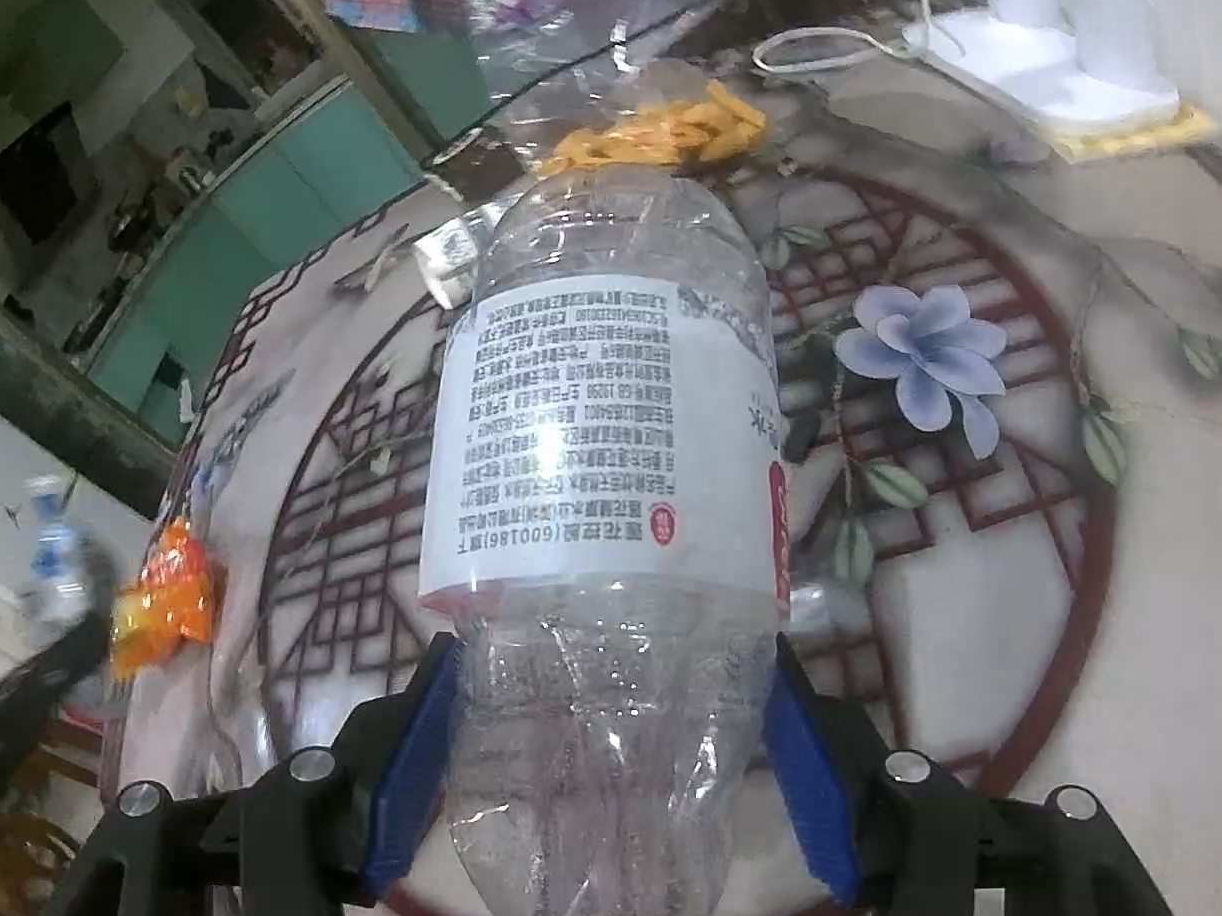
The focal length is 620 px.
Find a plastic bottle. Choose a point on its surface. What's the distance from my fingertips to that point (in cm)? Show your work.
Where the fingertips would meet: at (612, 666), depth ≈ 12.9 cm
Plastic bottle: at (603, 532), depth ≈ 9.0 cm
Forward = object depth - fingertip depth = 9.0 - 12.9 = -3.9 cm
Right of the fingertips ≈ -0.2 cm
Down from the fingertips ≈ -3.1 cm
Distance = √(forward² + right² + down²) = √((-3.9)² + (-0.2)² + (-3.1)²) = 5.0 cm
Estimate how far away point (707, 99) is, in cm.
32.2
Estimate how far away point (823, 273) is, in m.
0.26
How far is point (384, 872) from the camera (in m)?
0.06
